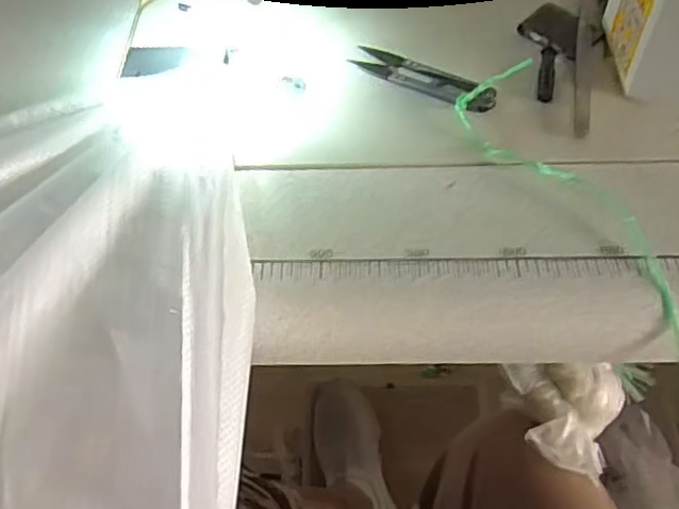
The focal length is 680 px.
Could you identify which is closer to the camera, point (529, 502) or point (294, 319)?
point (294, 319)

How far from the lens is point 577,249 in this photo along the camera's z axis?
1.164ft

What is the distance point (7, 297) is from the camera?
11.74 inches

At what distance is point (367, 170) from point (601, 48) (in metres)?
0.18

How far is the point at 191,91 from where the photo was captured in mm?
415

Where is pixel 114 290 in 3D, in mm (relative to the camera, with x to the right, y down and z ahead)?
(-105, 17, 314)

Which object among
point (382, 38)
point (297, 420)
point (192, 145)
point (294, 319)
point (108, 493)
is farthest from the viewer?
point (297, 420)

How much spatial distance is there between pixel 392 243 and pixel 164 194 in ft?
0.40

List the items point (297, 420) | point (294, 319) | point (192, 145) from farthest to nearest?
point (297, 420) → point (192, 145) → point (294, 319)

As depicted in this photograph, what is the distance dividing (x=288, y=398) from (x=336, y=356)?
64.9 cm

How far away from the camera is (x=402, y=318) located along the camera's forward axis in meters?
0.34

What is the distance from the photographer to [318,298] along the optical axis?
33.9cm

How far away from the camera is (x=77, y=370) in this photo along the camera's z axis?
291mm

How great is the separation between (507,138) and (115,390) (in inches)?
10.10

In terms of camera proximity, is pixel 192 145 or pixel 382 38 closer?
pixel 192 145

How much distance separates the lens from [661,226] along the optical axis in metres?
0.36

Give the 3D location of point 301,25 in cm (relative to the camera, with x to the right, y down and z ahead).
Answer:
(-2.6, -15.6, 46.2)

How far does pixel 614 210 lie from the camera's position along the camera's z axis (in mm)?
368

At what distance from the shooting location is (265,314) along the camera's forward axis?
336mm

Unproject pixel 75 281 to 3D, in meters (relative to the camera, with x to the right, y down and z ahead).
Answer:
(-0.122, 0.013, 0.313)

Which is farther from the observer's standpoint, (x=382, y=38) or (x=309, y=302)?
(x=382, y=38)

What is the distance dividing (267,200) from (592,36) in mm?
241
